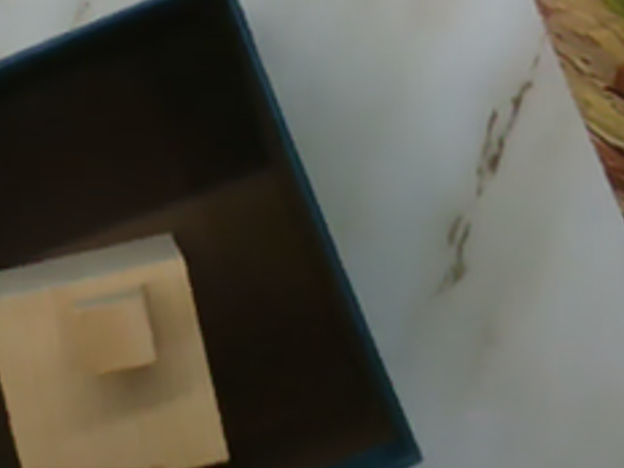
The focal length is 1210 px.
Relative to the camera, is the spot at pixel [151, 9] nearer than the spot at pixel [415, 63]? Yes
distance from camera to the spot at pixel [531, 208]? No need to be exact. 16 inches
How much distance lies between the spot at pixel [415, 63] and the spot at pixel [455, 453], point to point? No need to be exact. 5 inches
